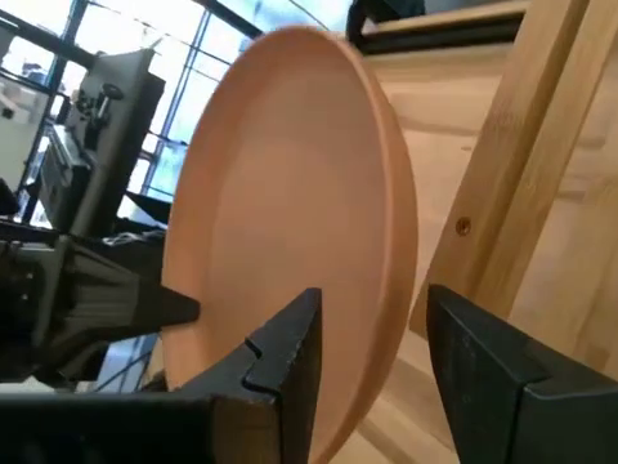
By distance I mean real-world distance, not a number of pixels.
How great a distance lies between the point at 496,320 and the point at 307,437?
4.3 cm

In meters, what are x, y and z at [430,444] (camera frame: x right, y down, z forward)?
(0.105, 0.183, 0.352)

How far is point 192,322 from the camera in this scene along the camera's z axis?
0.248 metres

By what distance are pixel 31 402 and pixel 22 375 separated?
0.723 feet

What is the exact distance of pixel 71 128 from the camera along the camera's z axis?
3.609ft

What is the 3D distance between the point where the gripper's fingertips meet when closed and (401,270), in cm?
1.1

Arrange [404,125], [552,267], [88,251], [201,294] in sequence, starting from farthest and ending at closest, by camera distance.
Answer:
[404,125] > [552,267] > [201,294] > [88,251]

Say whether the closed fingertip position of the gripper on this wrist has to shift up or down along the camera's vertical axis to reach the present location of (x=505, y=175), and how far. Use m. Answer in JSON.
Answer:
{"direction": "up", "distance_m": 0.044}

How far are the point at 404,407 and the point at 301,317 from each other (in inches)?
13.47

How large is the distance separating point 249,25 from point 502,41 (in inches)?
97.96

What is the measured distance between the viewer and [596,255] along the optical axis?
0.482ft

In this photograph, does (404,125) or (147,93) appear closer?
(404,125)

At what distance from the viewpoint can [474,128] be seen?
395 mm

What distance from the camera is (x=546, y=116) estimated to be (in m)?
0.173

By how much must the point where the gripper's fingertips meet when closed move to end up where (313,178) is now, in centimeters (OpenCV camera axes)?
(-1.5, -4.2, 7.1)

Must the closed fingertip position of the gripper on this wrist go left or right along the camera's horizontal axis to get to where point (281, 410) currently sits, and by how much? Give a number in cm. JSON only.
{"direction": "left", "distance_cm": 2.1}

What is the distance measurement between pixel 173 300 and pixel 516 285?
18.0cm

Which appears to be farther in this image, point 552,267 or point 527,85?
point 552,267

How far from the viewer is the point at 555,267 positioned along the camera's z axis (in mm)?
310

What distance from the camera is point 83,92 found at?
1.151m

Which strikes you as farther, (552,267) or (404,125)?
(404,125)

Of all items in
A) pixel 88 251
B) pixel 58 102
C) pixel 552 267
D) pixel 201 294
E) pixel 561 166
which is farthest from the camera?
pixel 58 102

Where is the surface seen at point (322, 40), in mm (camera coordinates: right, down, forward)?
(5, -70, 152)

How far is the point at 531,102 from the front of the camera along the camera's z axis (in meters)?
0.181

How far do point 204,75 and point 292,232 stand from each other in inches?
129.28

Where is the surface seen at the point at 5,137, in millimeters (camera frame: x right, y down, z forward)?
(-1792, -561, 2566)

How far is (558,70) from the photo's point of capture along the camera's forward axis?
181 millimetres
